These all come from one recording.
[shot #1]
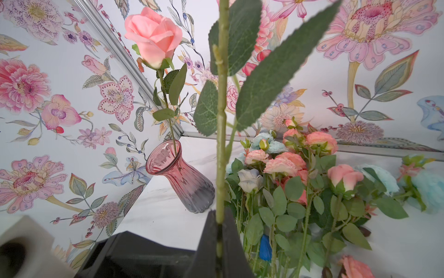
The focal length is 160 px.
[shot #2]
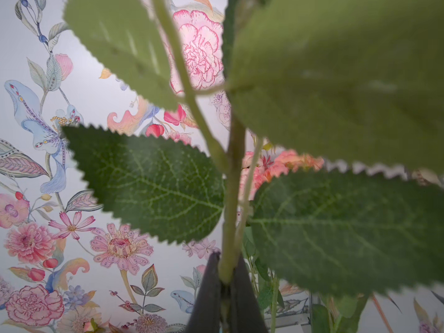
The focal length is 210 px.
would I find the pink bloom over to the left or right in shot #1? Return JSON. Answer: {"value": "left"}
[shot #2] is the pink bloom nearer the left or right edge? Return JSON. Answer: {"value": "left"}
